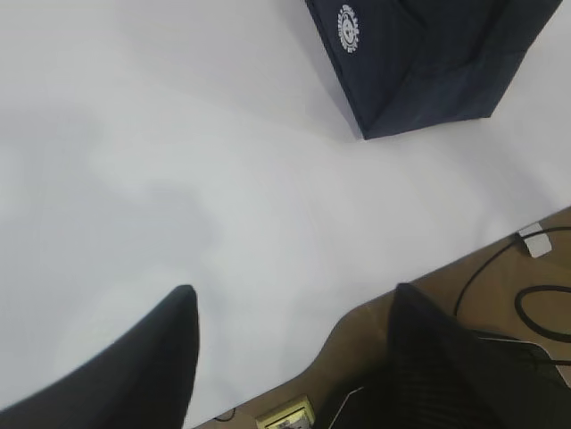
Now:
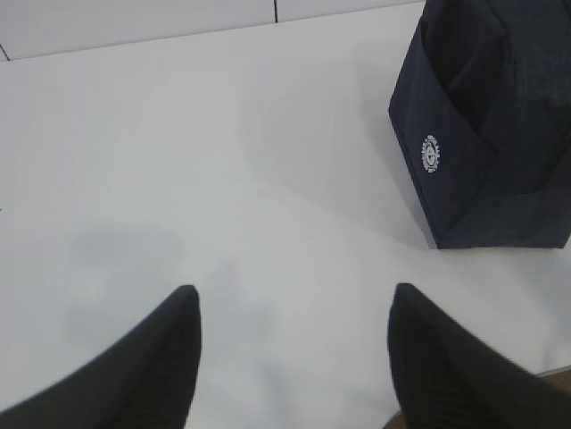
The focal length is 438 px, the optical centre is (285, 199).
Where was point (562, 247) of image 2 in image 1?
[489, 115]
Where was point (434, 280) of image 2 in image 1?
[365, 174]
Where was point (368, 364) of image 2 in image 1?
[308, 277]
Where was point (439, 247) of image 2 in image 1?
[366, 137]
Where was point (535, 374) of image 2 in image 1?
[469, 252]
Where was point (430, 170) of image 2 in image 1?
[349, 49]
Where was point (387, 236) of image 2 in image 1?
[311, 133]
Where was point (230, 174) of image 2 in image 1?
[113, 83]
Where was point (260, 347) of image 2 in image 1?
[190, 283]
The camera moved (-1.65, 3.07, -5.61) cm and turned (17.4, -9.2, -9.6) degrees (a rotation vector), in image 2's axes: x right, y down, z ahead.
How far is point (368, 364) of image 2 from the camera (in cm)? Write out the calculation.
Match in image 1: (308, 277)
Lens distortion: small
Without the rotation = (308, 277) rotated by (-17.4, 9.2, 9.6) degrees = (359, 440)
Shift in y = 440 - 364 = 76 px
Pixels from centre = 440 - 199 = 241 px
Depth = (focal length × move down - pixels from centre × move ahead) / shift = (438 × 3.07 - 241 × (-5.61)) / 76 = (1344.66 - (-1352.01)) / 76 = 2696.67 / 76 = 35.5 cm
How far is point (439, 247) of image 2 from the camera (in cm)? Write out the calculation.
Match in image 1: (366, 137)
Lens distortion: small
Without the rotation = (366, 137) rotated by (-17.4, 9.2, 9.6) degrees = (441, 292)
Shift in y = 292 - 247 = 45 px
Pixels from centre = 292 - 199 = 93 px
Depth = (focal length × move down - pixels from centre × move ahead) / shift = (438 × 3.07 - 93 × (-5.61)) / 45 = (1344.66 - (-521.73)) / 45 = 1866.39 / 45 = 41.5 cm
